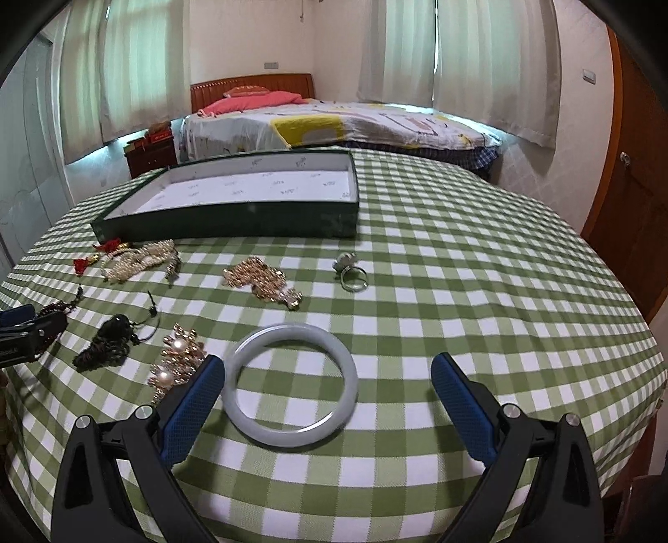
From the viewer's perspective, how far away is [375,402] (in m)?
0.115

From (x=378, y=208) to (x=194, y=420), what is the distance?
0.875ft

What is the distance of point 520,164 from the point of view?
3.625 feet

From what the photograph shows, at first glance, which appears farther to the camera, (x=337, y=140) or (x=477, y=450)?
(x=337, y=140)

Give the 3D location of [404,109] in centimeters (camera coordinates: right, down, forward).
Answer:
(59.4, -134.4, 152.5)

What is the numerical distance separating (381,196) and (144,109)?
8.497ft

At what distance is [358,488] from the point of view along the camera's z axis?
82 millimetres

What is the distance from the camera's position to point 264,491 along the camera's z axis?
80 mm

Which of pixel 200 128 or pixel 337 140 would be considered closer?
pixel 337 140

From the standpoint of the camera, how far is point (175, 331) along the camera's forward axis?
0.125 metres

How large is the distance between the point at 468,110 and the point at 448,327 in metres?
1.736

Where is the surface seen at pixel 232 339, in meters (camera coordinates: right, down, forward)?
(-0.056, 0.032, 0.144)

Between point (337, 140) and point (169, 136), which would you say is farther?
point (169, 136)

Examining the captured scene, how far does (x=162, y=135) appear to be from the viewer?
1.565m

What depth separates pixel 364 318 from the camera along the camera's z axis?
0.516 ft

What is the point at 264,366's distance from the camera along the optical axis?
13.2cm

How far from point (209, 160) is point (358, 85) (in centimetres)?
229.8
